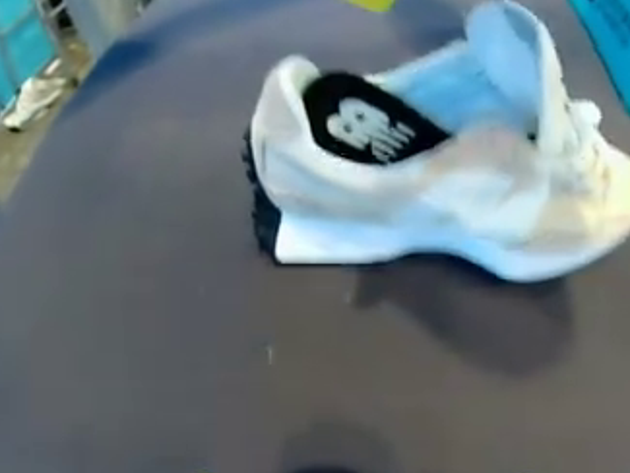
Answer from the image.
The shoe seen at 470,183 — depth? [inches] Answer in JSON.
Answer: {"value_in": 7.8}
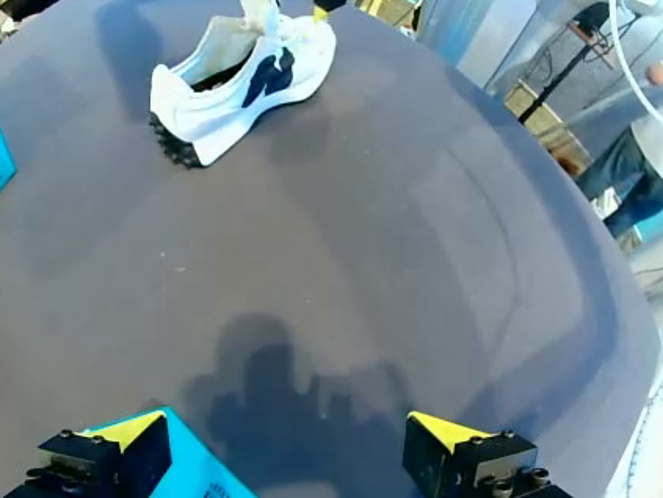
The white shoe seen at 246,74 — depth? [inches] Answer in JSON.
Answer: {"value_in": 11.9}
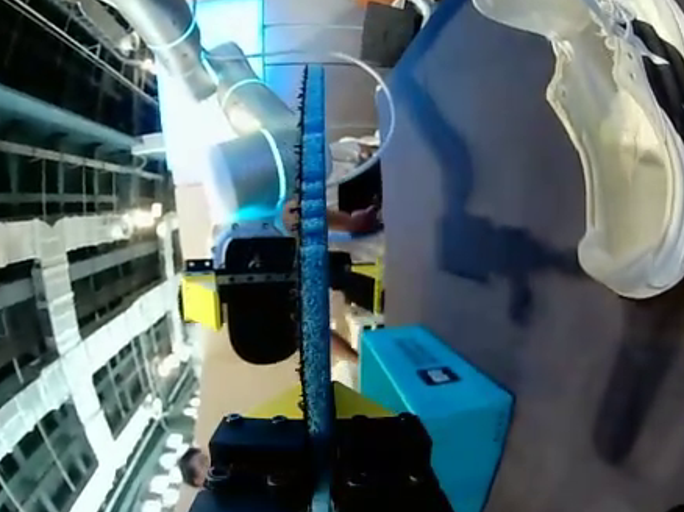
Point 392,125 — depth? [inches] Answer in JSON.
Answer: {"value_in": 33.1}
